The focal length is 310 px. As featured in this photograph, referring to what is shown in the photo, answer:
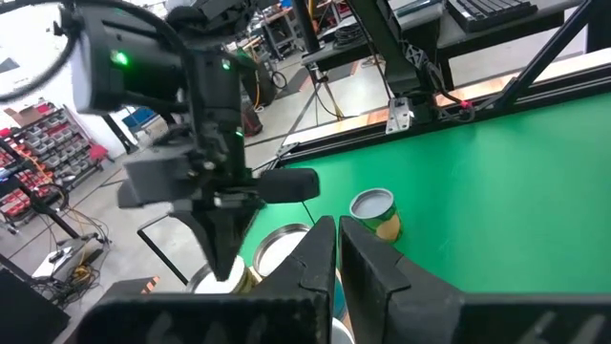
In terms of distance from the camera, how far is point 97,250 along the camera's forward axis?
2867 mm

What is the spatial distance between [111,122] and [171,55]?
590.3cm

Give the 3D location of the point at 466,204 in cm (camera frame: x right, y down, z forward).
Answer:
(22.8, 4.2, 44.4)

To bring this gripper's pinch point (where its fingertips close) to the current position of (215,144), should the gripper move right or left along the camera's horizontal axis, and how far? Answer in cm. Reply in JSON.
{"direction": "left", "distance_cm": 8.5}

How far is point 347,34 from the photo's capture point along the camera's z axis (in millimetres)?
993

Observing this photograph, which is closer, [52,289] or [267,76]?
[52,289]

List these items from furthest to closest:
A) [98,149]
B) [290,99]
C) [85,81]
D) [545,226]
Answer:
[98,149], [290,99], [545,226], [85,81]

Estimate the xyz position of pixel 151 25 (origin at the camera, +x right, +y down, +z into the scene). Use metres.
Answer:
(-0.121, -0.115, 0.237)

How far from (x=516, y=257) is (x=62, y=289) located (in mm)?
3154

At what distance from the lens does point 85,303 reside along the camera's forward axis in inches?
90.32

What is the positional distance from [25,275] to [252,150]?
7.237ft

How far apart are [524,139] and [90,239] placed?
11.411 ft

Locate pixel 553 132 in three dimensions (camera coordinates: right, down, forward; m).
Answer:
(0.392, -0.068, 0.490)

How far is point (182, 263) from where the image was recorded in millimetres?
2234

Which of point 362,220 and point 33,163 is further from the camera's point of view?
point 33,163

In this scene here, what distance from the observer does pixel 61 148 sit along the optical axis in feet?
15.511

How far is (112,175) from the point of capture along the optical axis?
4.728m

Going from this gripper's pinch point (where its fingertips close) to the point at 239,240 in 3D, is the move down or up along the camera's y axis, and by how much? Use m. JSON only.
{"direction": "down", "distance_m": 0.042}

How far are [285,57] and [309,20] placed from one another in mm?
4944

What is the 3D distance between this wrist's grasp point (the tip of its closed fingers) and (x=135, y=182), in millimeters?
186

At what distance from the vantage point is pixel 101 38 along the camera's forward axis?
20.9cm

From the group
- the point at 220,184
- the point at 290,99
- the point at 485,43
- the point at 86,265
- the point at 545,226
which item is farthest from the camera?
the point at 290,99

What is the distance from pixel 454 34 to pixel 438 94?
13.31 inches

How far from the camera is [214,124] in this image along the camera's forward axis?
10.41 inches

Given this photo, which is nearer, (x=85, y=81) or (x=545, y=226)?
(x=85, y=81)

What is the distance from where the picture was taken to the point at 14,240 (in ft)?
12.096

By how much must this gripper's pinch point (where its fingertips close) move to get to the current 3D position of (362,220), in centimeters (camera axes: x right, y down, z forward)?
(6.2, 4.2, 30.6)
